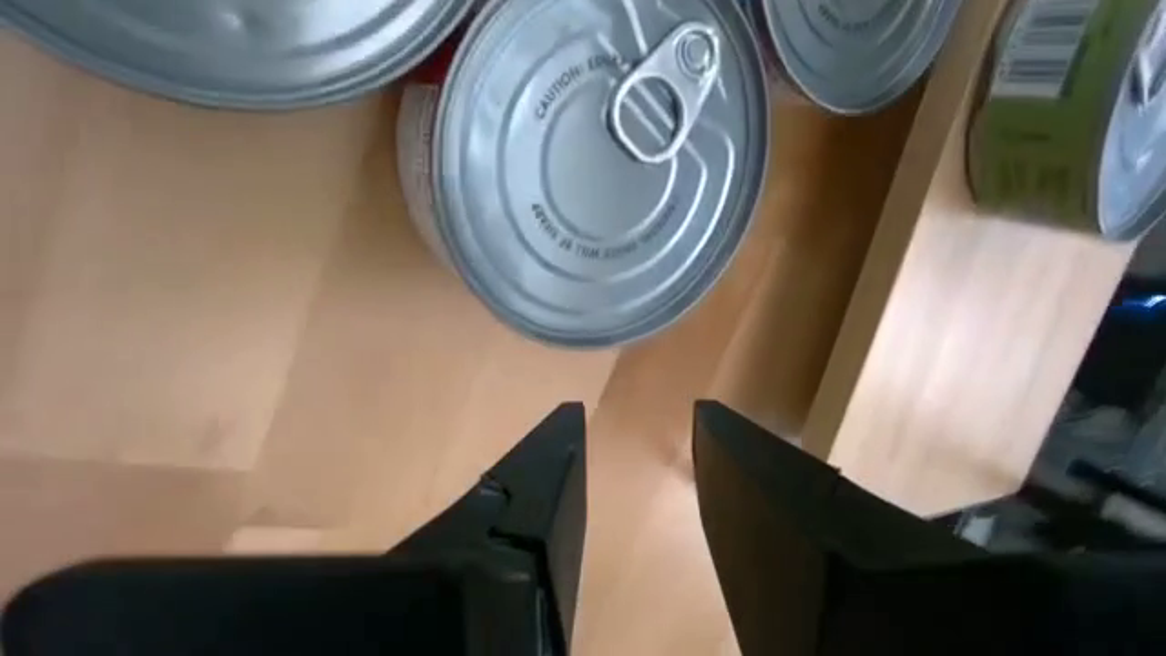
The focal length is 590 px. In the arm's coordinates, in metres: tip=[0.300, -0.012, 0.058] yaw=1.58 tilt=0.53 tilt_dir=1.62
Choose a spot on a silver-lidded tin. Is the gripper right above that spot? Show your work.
Silver-lidded tin: pixel (585, 181)
Where the gripper would land: (497, 326)
Error right in the image ~ 0.009 m
Error up in the image ~ 0.041 m
Image right, in the arm's axes = (cos(yaw), sin(yaw)) = (cos(1.58), sin(1.58)) = (-0.009, 1.000)
Image up, in the arm's axes = (-sin(yaw), cos(yaw)) = (-1.000, -0.009)
Move = error right * image right + error up * image up = 0.009 * (-0.009, 1.000) + 0.041 * (-1.000, -0.009) = (-0.041, 0.009) m
New position = tip + move = (0.300, -0.012) + (-0.041, 0.009) = (0.259, -0.003) m
Length of the move = sqrt((-0.041)**2 + 0.009**2) = 0.042 m
Lined up (within 0.02 m)? 0.042 >= 0.02, so no
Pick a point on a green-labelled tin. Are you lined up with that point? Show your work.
Green-labelled tin: pixel (1066, 153)
Where the gripper would land: (497, 326)
Error right in the image ~ 0.134 m
Error up in the image ~ 0.047 m
Image right, in the arm's axes = (cos(yaw), sin(yaw)) = (cos(1.58), sin(1.58)) = (-0.009, 1.000)
Image up, in the arm's axes = (-sin(yaw), cos(yaw)) = (-1.000, -0.009)
Move = error right * image right + error up * image up = 0.134 * (-0.009, 1.000) + 0.047 * (-1.000, -0.009) = (-0.048, 0.134) m
New position = tip + move = (0.300, -0.012) + (-0.048, 0.134) = (0.252, 0.122) m
Length of the move = sqrt((-0.048)**2 + 0.134**2) = 0.142 m
Lined up (within 0.02 m)? 0.142 >= 0.02, so no
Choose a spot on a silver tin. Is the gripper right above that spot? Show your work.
Silver tin: pixel (215, 53)
Where the gripper would land: (497, 326)
Error right in the image ~ -0.056 m
Error up in the image ~ 0.063 m
Image right, in the arm's axes = (cos(yaw), sin(yaw)) = (cos(1.58), sin(1.58)) = (-0.009, 1.000)
Image up, in the arm's axes = (-sin(yaw), cos(yaw)) = (-1.000, -0.009)
Move = error right * image right + error up * image up = -0.056 * (-0.009, 1.000) + 0.063 * (-1.000, -0.009) = (-0.062, -0.057) m
New position = tip + move = (0.300, -0.012) + (-0.062, -0.057) = (0.238, -0.069) m
Length of the move = sqrt((-0.062)**2 + (-0.057)**2) = 0.084 m
Lined up (within 0.02 m)? 0.084 >= 0.02, so no
